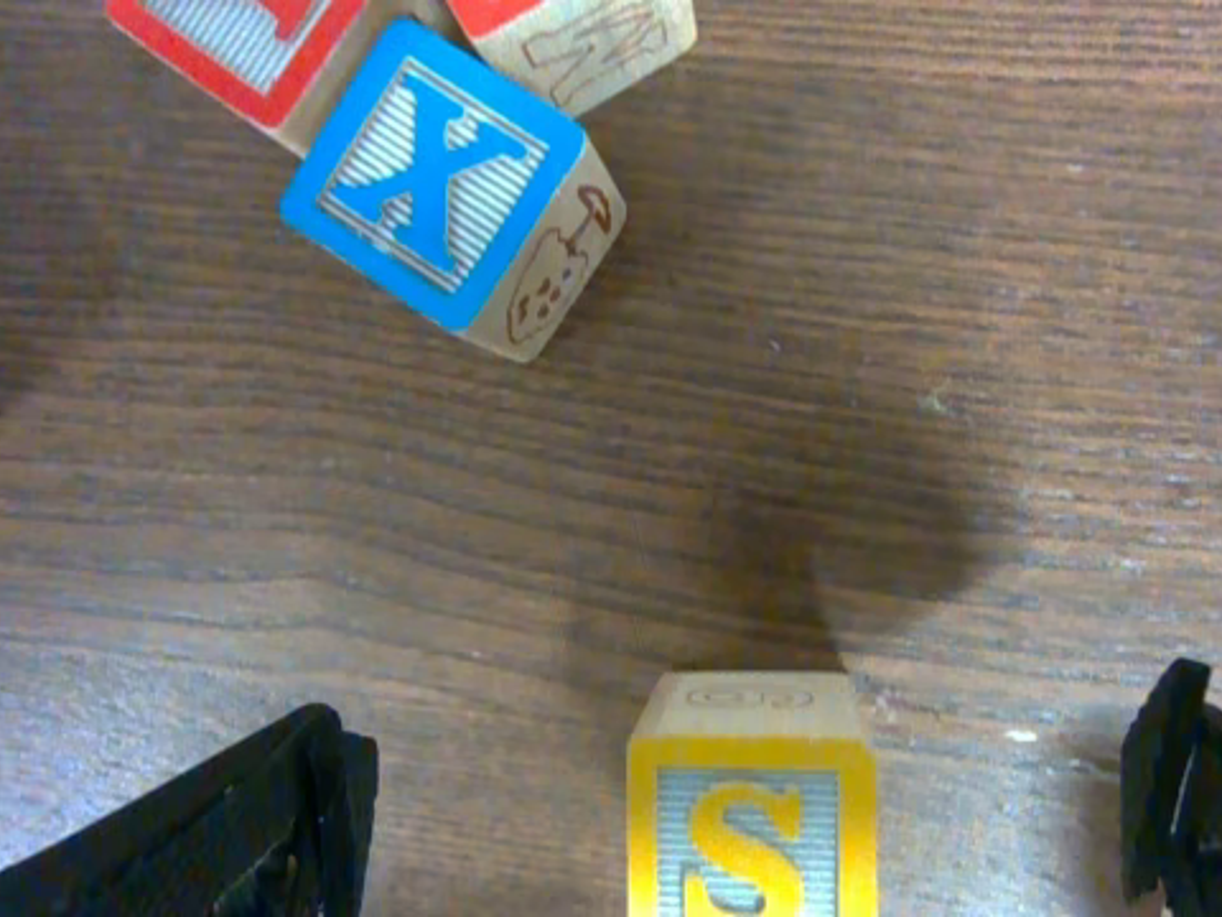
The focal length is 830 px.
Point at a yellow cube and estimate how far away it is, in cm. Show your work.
Position in the image: (749, 750)
Opposite edges: (630, 794), (874, 794)
Apparent size = 874 - 630 = 244 px
Physical size ≈ 3.0 cm
Depth = focal length · physical size / apparent size = 830 · 3.0 / 244 = 10.2 cm
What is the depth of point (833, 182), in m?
0.133
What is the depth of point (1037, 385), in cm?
13.0
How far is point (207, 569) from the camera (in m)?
0.141
